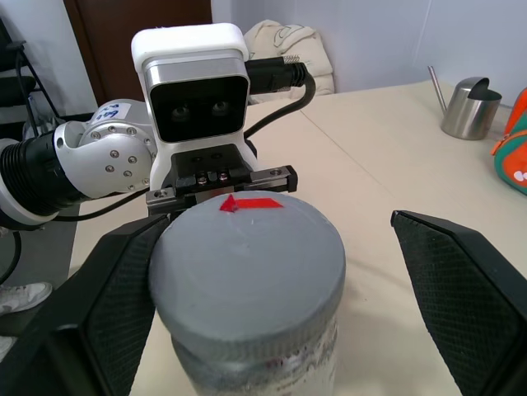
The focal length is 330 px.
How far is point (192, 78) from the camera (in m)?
0.129
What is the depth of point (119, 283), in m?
0.065
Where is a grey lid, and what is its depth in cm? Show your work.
Location: (248, 280)
Edge pixels: (150, 275), (344, 275)
Span in pixels = 344 - 150 = 194 px
True span ≈ 4.7 cm
Depth = focal length * true span / span in pixels = 330 * 4.7 / 194 = 8.0 cm
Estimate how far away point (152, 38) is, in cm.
12.6
